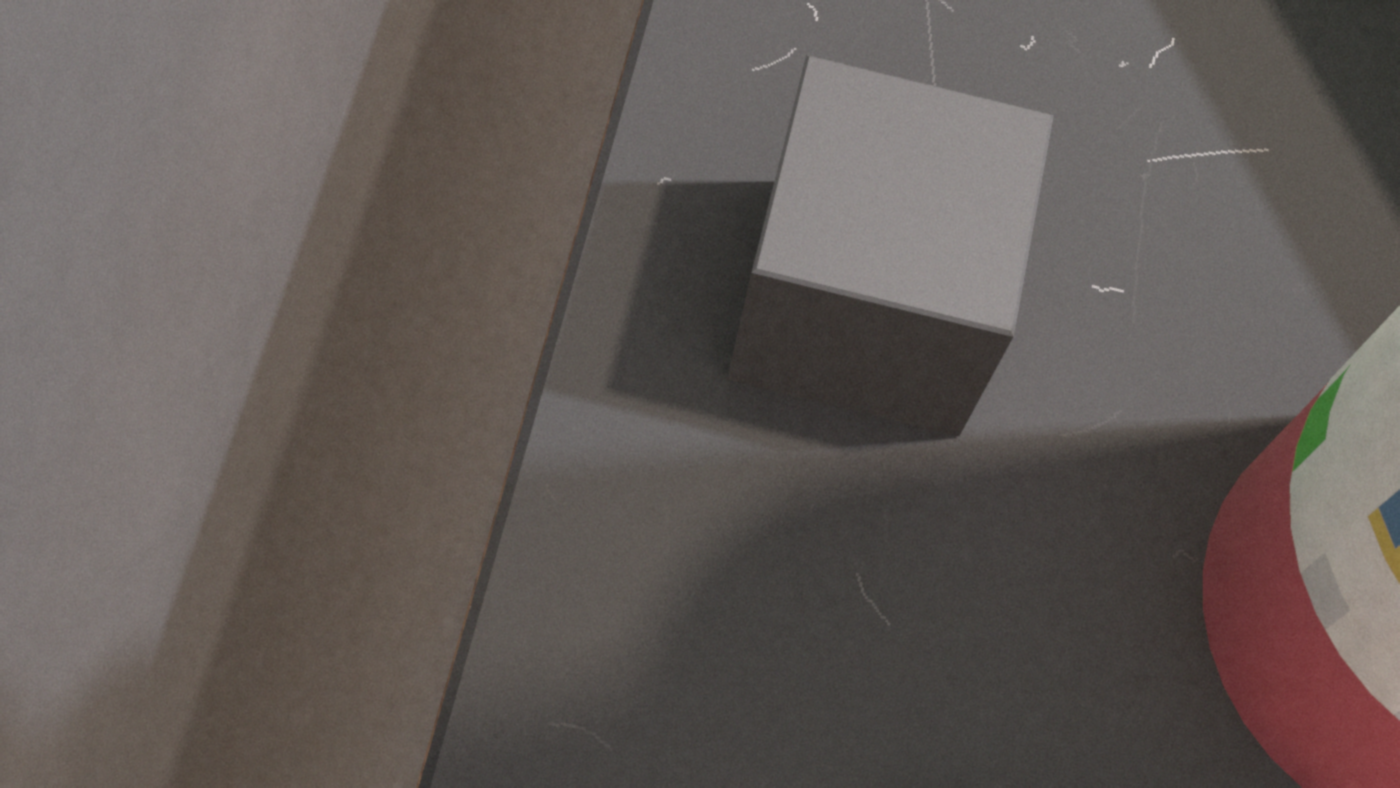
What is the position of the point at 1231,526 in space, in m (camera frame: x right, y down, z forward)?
(0.086, 0.021, 0.306)

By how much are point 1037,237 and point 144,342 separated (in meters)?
0.161

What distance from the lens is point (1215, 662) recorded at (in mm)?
309

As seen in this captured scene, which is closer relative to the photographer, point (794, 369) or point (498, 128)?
point (794, 369)

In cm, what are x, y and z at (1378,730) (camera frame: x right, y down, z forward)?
(9.8, 4.9, 27.2)

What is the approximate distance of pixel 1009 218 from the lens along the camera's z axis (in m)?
0.293

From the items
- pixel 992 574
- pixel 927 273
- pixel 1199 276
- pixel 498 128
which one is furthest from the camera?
pixel 498 128

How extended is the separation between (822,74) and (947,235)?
3.4 cm

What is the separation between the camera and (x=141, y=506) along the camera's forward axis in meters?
0.359

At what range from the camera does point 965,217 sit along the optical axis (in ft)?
0.958

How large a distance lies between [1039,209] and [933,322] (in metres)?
0.064

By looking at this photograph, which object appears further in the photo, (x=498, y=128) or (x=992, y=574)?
(x=498, y=128)

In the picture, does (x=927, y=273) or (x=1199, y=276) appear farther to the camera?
(x=1199, y=276)

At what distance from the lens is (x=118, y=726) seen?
37.9 centimetres

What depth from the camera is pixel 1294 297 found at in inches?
13.32

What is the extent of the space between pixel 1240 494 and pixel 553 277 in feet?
2.322

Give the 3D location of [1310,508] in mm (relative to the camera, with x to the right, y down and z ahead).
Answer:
(87, 16, 270)

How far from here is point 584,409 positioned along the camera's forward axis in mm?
318

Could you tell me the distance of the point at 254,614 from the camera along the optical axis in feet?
1.567

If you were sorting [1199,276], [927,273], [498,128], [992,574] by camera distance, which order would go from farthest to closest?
[498,128] → [1199,276] → [992,574] → [927,273]

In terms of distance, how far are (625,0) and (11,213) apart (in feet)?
2.567

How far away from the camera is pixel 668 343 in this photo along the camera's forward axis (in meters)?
0.324
